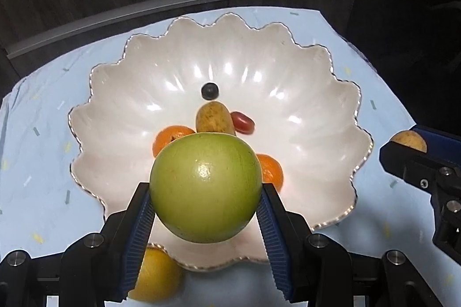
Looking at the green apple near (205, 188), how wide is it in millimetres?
44 millimetres
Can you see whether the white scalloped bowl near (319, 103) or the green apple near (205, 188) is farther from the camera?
the white scalloped bowl
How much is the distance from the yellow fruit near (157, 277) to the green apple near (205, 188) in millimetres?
128 millimetres
